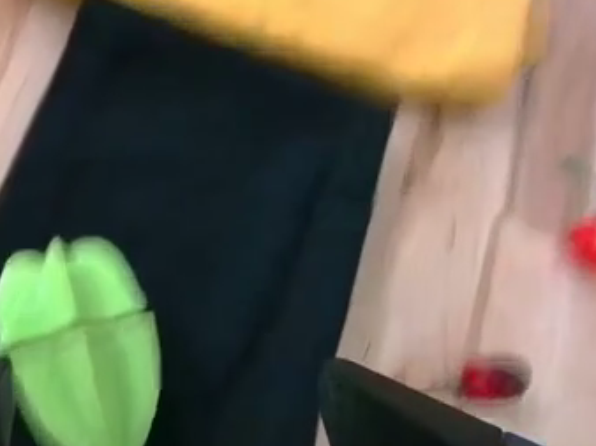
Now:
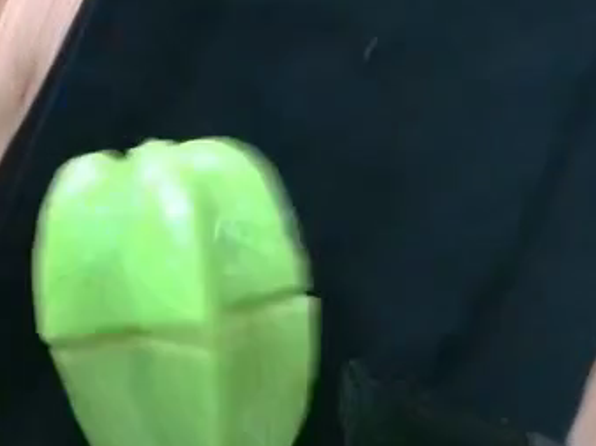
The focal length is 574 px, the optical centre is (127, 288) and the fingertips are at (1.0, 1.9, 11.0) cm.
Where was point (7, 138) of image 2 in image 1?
out of view
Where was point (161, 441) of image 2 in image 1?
[75, 403]
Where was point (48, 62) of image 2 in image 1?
out of view
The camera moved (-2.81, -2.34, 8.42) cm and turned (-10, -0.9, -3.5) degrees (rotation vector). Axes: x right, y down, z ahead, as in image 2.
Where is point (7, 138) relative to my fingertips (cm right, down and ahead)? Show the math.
In image 1: out of view, so can't triangulate
Estimated depth ≈ 13.1 cm
Right of the camera = (x − centre x) × depth / focal length = (7 − 127) × 13.1 / 574 = -2.7 cm
Down from the camera = (y − centre y) × depth / focal length = (138 − 288) × 13.1 / 574 = -3.4 cm
Offset = (right, down, depth) − fingertips = (-2.7, -3.4, 13.1) − (1.0, 1.9, 11.0) = (-3.7, -5.3, 2.1) cm
If I closed now, would that point be between the fingertips? no
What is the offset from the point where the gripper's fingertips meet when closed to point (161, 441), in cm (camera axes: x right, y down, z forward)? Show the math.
In image 1: (75, 403)
Lens distortion: small
With the camera's turn undone = (75, 403) rotated by (10, 0.9, 3.5) degrees = (81, 298)
Shift in y = 298 − 441 = -143 px
Pixels from centre = 298 − 288 = 10 px
Depth = (focal length × move down − pixels from centre × move ahead) / shift = (574 × (-2.34) − 10 × 8.42) / (-143) = (-1343.16 − 84.2) / (-143) = -1427.36 / (-143) = 10.0 cm
Right of the camera = (x − centre x) × depth / focal length = (161 − 127) × 10.0 / 574 = 0.6 cm
Down from the camera = (y − centre y) × depth / focal length = (441 − 288) × 10.0 / 574 = 2.7 cm
Offset = (right, down, depth) − fingertips = (0.6, 2.7, 10.0) − (1.0, 1.9, 11.0) = (-0.4, 0.8, -1.0) cm
If I closed now, would that point be between the fingertips? yes
